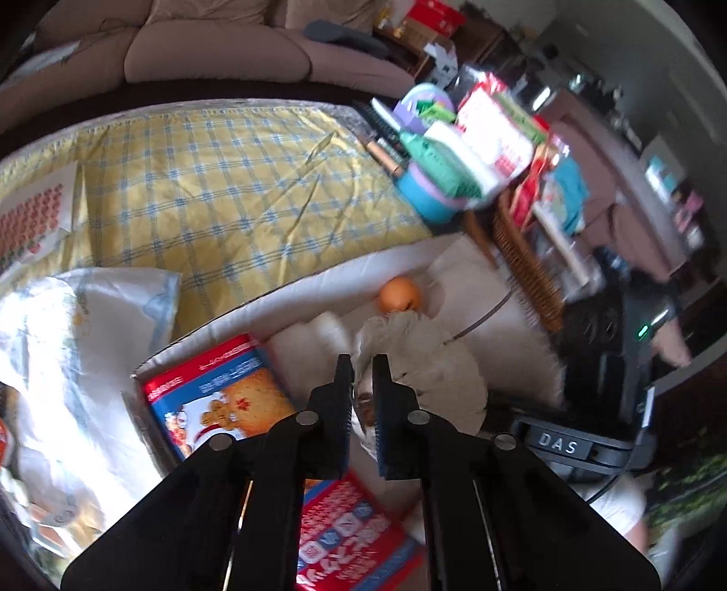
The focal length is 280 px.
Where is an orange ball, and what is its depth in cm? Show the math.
Pixel: (400, 294)
Edges: (378, 296), (420, 292)
Span in the image = sqrt((420 - 378)**2 + (296 - 292)**2) = 42 px
Physical span ~ 3.8 cm
Depth = focal length * physical span / span in the image = 280 * 3.8 / 42 = 25.3 cm
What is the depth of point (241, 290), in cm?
21.2
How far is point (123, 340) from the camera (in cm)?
12.1
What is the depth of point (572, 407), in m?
0.15
